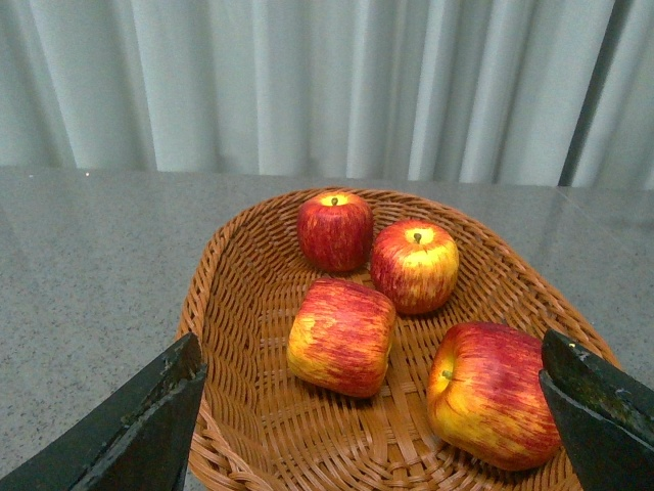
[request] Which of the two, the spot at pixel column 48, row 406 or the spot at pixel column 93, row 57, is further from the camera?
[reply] The spot at pixel column 93, row 57
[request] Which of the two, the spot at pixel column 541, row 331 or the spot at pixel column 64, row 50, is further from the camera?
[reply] The spot at pixel column 64, row 50
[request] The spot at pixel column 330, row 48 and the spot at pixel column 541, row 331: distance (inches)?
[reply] Roughly 19.9 inches
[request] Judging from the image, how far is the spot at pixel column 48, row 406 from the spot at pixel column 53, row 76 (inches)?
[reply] Roughly 21.1 inches
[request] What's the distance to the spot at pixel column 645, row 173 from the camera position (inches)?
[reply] Roughly 26.1 inches
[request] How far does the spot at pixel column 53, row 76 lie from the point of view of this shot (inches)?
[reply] Roughly 23.4 inches
